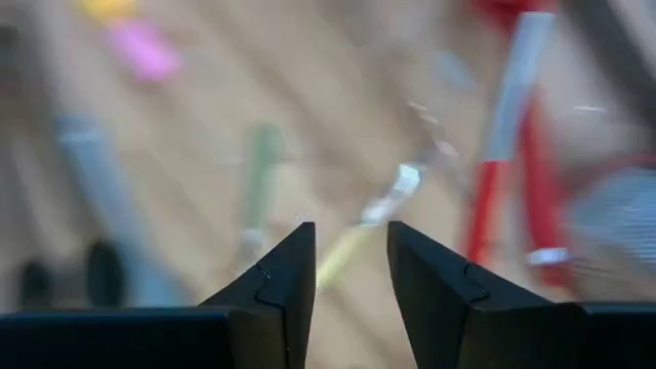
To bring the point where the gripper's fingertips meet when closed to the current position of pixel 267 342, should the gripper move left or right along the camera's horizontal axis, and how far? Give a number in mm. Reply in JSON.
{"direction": "left", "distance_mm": 19}

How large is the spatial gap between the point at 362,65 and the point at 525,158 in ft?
0.52

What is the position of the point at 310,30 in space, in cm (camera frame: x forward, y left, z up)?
(30.2, 1.4, 13.8)

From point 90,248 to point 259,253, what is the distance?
0.20m

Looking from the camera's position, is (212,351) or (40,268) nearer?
(212,351)

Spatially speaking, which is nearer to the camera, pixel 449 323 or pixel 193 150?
pixel 449 323

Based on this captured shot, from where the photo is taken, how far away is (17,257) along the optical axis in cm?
39.7

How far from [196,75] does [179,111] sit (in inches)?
1.57

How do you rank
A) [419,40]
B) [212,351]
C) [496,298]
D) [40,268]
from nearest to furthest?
[212,351]
[496,298]
[419,40]
[40,268]

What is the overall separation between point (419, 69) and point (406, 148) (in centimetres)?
7.2

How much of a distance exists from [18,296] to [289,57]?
43.9 cm

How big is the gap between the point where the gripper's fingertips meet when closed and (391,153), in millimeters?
221

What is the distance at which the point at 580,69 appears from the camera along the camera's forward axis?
28.4 cm

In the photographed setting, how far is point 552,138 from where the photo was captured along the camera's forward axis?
0.30 meters

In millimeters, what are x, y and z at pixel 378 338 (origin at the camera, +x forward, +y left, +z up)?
(366, -59, -173)

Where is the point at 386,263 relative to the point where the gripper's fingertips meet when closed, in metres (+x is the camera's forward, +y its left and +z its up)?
(0.237, -0.053, -0.067)

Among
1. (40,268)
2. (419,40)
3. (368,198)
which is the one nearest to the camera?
(419,40)

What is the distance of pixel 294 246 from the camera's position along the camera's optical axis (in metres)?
0.09

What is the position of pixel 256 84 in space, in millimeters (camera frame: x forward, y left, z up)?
(318, 66, 93)

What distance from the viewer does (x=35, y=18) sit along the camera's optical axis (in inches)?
12.88

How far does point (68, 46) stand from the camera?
1.083ft

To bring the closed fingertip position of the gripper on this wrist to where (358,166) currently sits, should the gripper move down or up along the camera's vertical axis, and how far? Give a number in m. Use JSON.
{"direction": "up", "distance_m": 0.033}

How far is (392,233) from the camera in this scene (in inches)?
4.13

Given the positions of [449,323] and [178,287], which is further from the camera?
[178,287]

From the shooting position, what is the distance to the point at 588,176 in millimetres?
300

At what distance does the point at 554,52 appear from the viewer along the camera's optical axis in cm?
28.4

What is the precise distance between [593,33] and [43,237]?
1.950ft
